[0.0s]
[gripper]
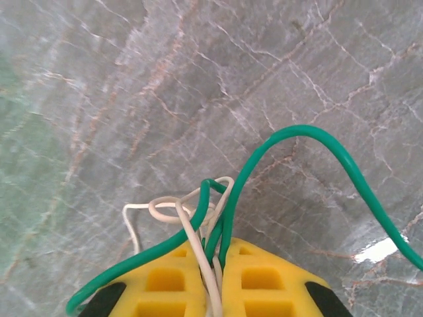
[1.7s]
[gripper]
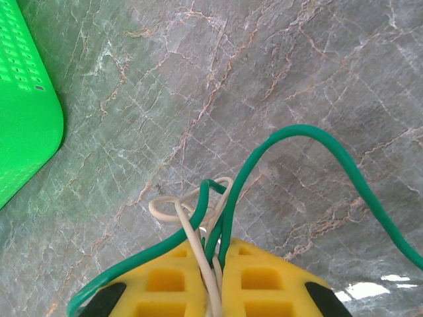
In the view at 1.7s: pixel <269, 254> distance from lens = 0.079 m
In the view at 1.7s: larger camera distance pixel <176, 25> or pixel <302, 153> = Pixel <176, 25>
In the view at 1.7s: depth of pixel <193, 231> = 0.078 m
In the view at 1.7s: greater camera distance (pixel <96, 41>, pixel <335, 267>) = Pixel <96, 41>
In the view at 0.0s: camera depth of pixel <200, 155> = 0.123 m
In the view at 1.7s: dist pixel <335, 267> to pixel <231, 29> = 0.128 m
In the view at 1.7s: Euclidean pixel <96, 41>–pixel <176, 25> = 0.071 m
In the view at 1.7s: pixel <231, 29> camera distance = 0.134 m
